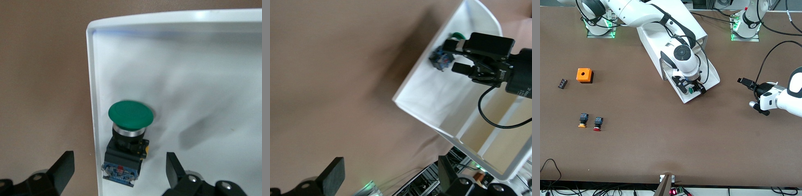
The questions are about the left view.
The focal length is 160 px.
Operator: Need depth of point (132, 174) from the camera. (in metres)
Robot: 0.200 m
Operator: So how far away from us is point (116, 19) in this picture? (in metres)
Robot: 0.144 m
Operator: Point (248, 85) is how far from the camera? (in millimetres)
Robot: 178 mm
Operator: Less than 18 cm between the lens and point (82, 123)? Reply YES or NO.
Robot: NO
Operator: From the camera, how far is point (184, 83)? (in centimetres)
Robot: 19.4 cm
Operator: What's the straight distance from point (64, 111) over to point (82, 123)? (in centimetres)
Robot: 3.7 cm
